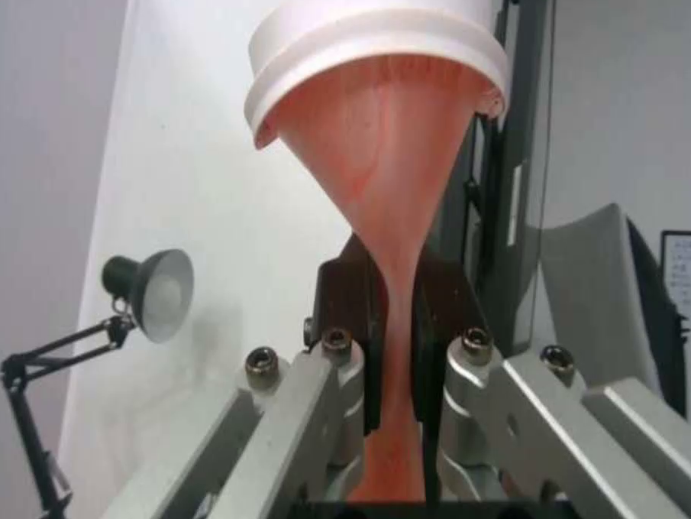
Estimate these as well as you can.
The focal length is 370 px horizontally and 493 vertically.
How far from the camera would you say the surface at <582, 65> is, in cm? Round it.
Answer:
Maybe 244 cm.
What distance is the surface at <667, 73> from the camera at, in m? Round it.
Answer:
I'd estimate 2.20 m.
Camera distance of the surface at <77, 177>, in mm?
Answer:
It's 1004 mm away.
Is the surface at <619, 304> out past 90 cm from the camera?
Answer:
yes
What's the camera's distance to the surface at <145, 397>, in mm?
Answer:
Depth: 913 mm.
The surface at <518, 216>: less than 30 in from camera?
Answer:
yes
